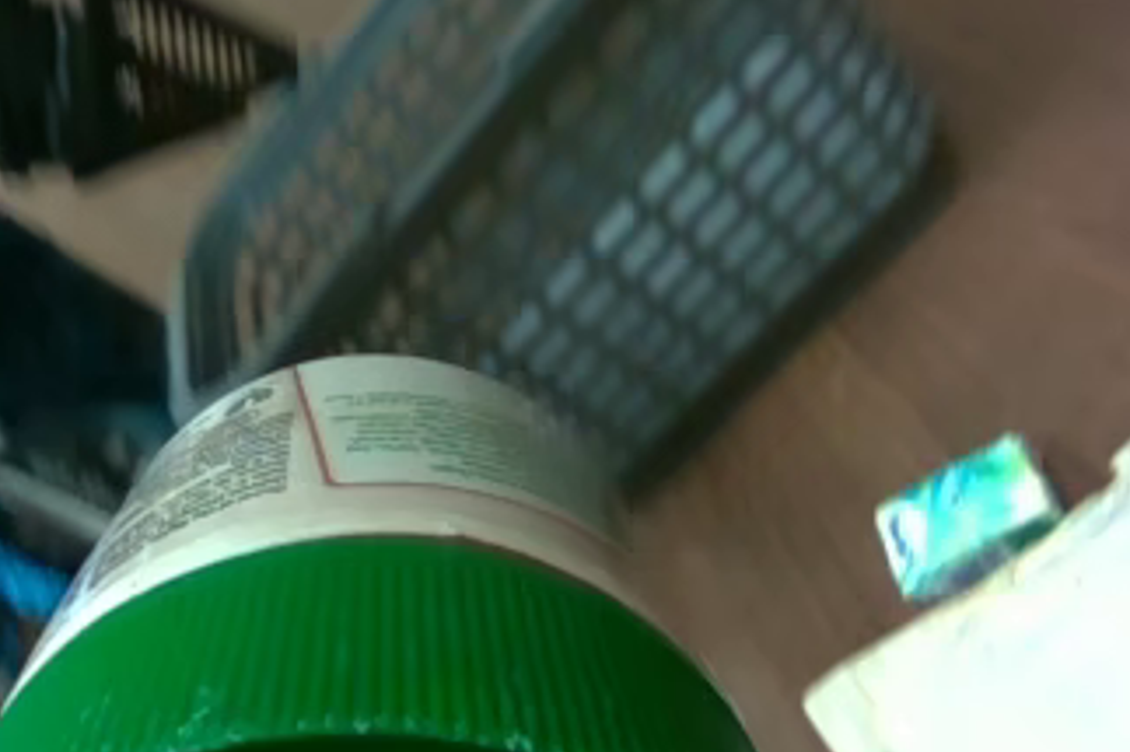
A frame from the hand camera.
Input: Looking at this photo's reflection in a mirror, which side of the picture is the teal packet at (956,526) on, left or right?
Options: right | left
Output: left
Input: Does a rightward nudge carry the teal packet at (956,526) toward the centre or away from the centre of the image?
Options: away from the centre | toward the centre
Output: away from the centre
